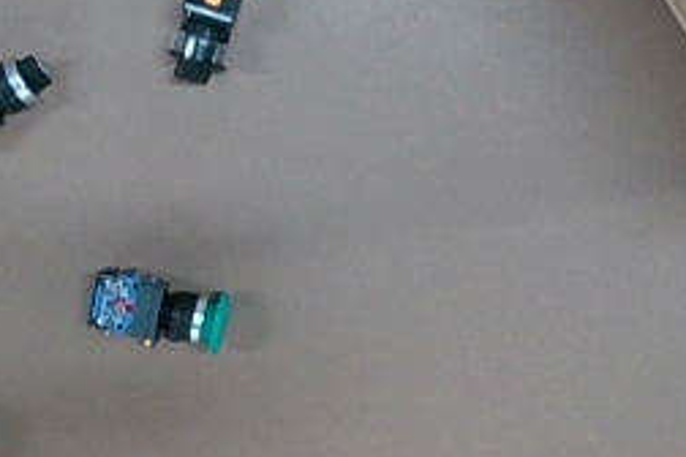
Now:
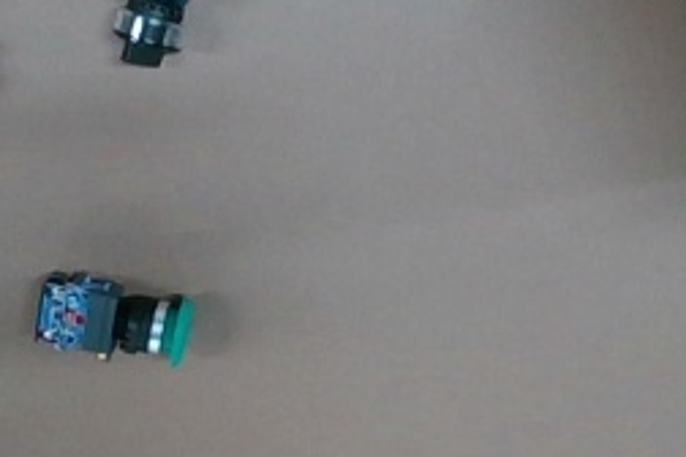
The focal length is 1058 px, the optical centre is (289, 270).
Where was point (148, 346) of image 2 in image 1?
[189, 336]
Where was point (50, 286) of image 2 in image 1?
[103, 278]
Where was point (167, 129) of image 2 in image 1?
[212, 140]
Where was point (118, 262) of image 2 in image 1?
[165, 260]
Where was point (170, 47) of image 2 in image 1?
[217, 65]
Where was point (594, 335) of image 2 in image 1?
[600, 339]
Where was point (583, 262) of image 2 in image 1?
[589, 270]
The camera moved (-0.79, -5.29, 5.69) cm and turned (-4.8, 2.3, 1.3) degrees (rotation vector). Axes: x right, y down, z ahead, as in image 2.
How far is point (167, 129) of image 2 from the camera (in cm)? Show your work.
In image 1: (212, 140)
Lens distortion: small
With the camera's turn undone = (212, 140) rotated by (4.8, -2.3, -1.3) degrees = (164, 51)
Parallax in y = 51 - 129 = -78 px
Pixels from centre = 51 - 270 = -219 px
Depth = (focal length * move down - pixels from centre * move ahead) / parallax = (1058 * (-5.29) - (-219) * 5.69) / (-78) = (-5596.82 - (-1246.11)) / (-78) = -4350.71 / (-78) = 55.8 cm
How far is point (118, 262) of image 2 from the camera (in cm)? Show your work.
In image 1: (165, 260)
Lens distortion: small
With the camera's turn undone = (165, 260) rotated by (4.8, -2.3, -1.3) degrees = (120, 174)
Parallax in y = 174 - 262 = -88 px
Pixels from centre = 174 - 270 = -96 px
Depth = (focal length * move down - pixels from centre * move ahead) / parallax = (1058 * (-5.29) - (-96) * 5.69) / (-88) = (-5596.82 - (-546.24)) / (-88) = -5050.58 / (-88) = 57.4 cm
